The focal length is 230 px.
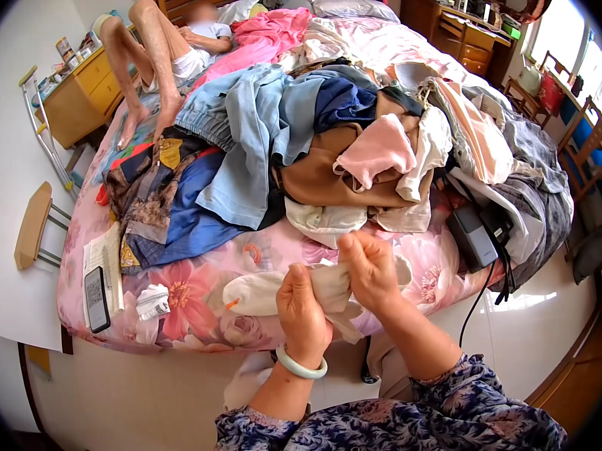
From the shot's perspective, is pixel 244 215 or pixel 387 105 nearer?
pixel 387 105

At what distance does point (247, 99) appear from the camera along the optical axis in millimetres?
376

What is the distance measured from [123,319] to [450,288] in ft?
2.197

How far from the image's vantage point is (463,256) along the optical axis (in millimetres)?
375

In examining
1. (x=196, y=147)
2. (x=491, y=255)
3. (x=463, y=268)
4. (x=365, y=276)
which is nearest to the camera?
(x=365, y=276)

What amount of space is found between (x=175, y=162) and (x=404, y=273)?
19.90 inches

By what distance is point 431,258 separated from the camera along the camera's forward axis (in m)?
0.374

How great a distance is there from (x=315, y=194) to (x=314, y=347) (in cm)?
24.3

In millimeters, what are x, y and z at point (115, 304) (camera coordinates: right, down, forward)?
(-401, 176, 361)

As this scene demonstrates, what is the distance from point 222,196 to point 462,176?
0.480m

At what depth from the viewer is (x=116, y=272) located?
397 mm

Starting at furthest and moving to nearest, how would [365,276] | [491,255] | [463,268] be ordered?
[463,268] > [491,255] > [365,276]

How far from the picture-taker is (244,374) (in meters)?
0.373

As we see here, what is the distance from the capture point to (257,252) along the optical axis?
416 millimetres

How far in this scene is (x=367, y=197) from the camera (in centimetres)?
35.8

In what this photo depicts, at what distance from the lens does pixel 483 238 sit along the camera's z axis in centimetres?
34.0

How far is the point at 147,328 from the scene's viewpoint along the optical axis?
355 millimetres

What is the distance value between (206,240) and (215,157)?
0.186 m

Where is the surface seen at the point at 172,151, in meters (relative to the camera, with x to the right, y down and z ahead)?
(-0.291, -0.168, 0.447)

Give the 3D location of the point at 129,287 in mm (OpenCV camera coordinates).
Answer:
(-381, 142, 397)

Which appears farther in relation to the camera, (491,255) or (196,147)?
(196,147)

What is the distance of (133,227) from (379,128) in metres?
0.492
